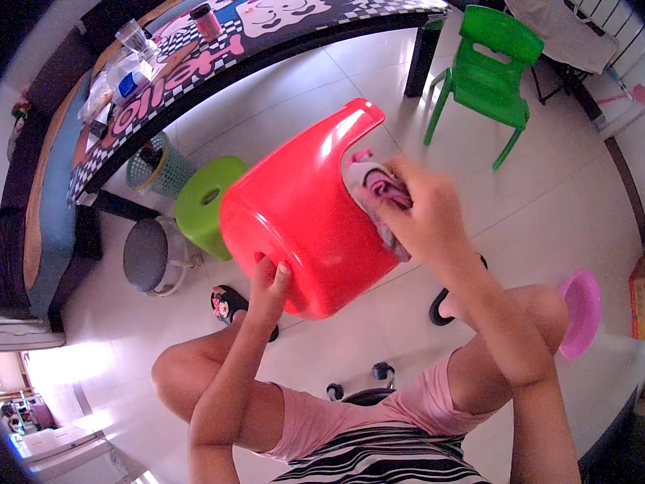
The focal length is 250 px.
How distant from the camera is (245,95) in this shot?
33.83 inches

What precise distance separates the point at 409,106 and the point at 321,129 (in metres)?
0.67

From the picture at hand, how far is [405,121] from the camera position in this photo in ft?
2.58

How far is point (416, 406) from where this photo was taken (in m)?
0.37

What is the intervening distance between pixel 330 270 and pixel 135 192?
0.78 meters

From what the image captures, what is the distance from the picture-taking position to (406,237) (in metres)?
0.22

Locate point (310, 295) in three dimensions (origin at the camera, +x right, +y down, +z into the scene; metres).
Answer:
(-0.015, 0.066, 0.302)

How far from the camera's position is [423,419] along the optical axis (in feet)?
1.12

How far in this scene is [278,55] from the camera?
43.5 cm

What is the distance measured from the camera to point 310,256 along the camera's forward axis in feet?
0.96

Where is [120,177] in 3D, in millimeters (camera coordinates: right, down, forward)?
(-732, -234, 652)

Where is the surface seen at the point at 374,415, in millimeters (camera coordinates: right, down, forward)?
(98, 345, 397)

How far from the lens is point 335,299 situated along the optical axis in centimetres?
31.1

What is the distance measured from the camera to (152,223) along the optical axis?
68.6 cm
